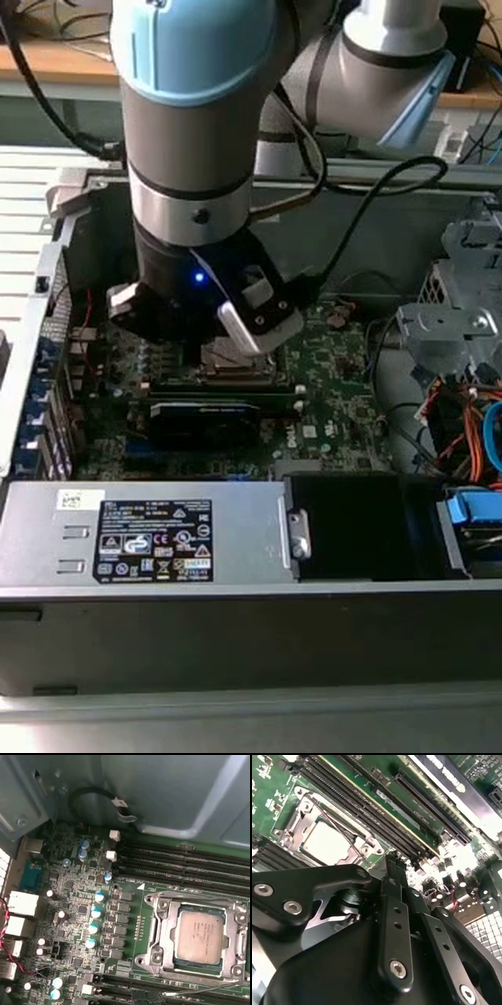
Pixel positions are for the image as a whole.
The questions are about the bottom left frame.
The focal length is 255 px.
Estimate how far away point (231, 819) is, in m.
0.20
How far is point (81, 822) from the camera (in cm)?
23.0
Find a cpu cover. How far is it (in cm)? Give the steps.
Location: (160, 930)
Edge pixels: (150, 932), (245, 945)
Size in pixels = √((245 − 150)² + (945 − 932)²) = 96 px
Actual size ≈ 8.4 cm
Distance = focal length × actual size ÷ size in pixels = 255 × 8.4 ÷ 96 = 22.3 cm
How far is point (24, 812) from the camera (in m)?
0.17
